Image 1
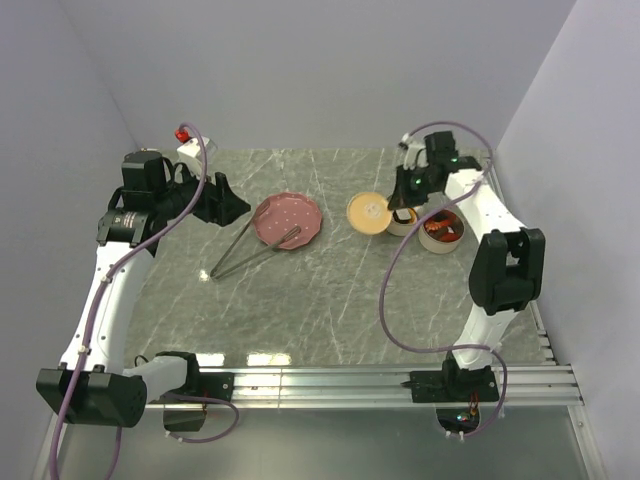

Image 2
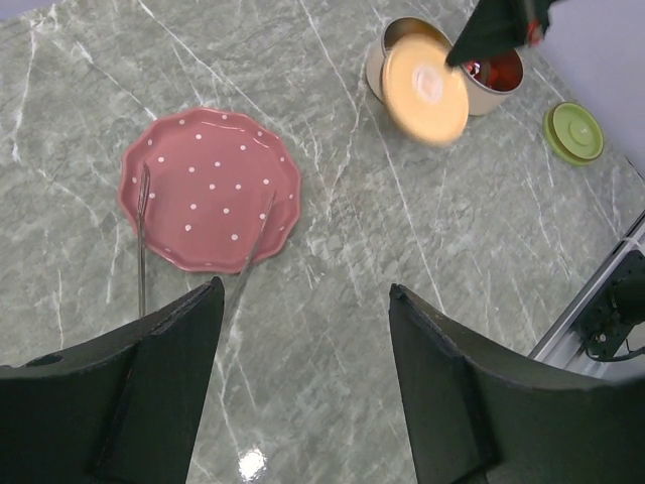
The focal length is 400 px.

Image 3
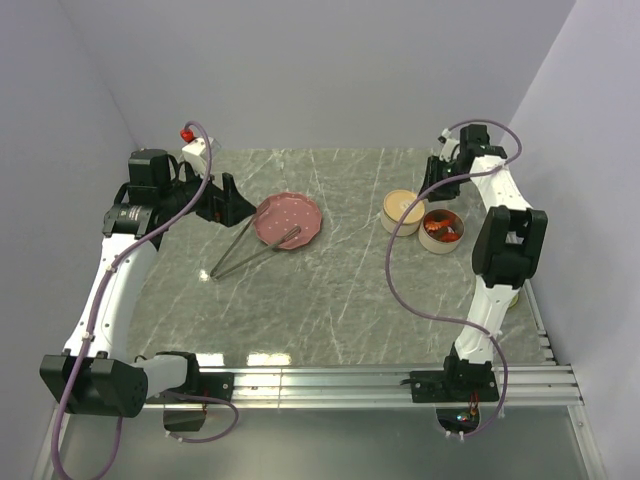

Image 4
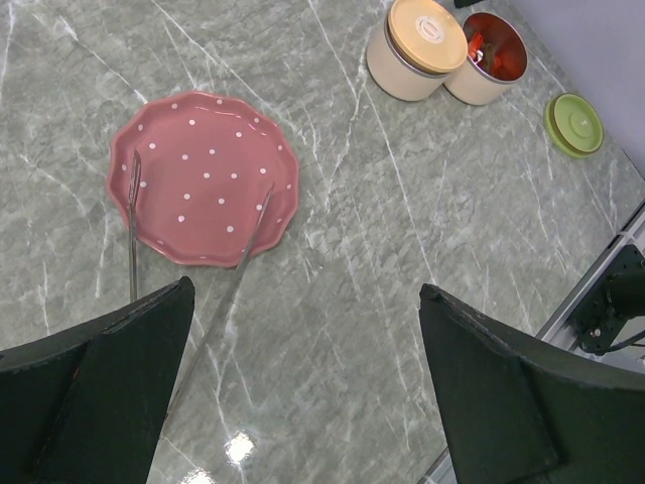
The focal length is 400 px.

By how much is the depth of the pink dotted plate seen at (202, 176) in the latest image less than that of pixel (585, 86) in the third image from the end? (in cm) 27.6 cm
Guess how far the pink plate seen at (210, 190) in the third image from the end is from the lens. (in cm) 44.6 cm
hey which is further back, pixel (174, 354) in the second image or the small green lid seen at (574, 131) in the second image the small green lid seen at (574, 131) in the second image
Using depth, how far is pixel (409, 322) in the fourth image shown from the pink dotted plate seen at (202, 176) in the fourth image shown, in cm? 29.3 cm
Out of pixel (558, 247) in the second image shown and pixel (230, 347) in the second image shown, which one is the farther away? pixel (558, 247) in the second image shown
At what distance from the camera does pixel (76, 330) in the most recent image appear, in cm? 9.6 cm
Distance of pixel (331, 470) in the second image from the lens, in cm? 41.3 cm
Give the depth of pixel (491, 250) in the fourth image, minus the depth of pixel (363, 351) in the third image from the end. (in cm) 8.4 cm
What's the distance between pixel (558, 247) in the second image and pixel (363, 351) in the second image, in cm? 35.6 cm
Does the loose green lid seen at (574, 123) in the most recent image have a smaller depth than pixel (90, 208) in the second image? nope
